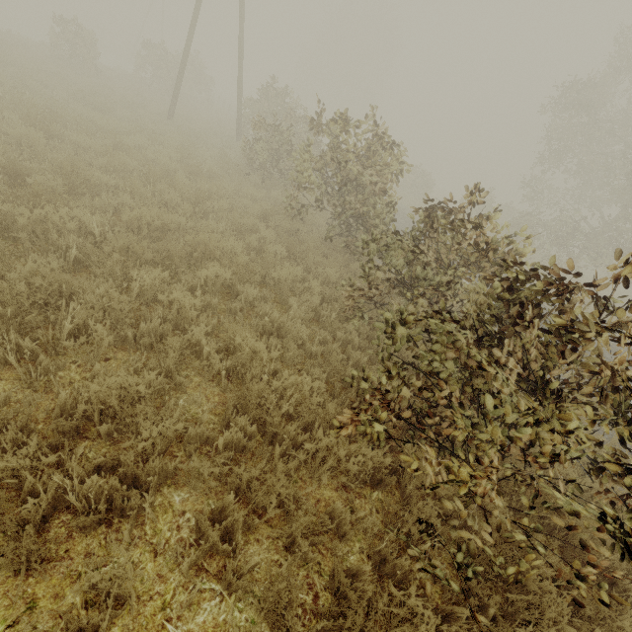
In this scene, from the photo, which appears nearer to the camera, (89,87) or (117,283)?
(117,283)

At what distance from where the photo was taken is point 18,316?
327 centimetres

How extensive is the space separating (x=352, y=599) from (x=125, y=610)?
1541mm

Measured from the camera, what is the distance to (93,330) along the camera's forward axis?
11.2 ft

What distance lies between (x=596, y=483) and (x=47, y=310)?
7.69 metres

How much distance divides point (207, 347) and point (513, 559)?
387cm

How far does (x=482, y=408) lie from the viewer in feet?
10.4

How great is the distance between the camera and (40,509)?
2.23 metres

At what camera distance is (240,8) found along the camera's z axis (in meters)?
14.2

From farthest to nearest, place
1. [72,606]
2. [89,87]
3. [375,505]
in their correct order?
1. [89,87]
2. [375,505]
3. [72,606]

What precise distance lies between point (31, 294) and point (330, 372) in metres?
3.77

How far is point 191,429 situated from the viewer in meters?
3.05

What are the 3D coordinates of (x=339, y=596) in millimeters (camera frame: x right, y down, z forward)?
(187, 2270, 2553)

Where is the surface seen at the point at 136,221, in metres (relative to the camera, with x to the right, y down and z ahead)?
(-3.18, -1.67, 5.61)

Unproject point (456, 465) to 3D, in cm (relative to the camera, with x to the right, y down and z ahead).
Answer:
(117, 125, 263)

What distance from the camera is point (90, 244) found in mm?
4609

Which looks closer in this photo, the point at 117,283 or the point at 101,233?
the point at 117,283

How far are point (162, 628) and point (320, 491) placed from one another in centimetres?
162

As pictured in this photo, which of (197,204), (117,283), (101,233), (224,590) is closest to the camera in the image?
(224,590)

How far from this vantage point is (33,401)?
293 centimetres

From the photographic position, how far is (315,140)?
49.1 feet

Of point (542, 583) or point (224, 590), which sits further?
point (542, 583)
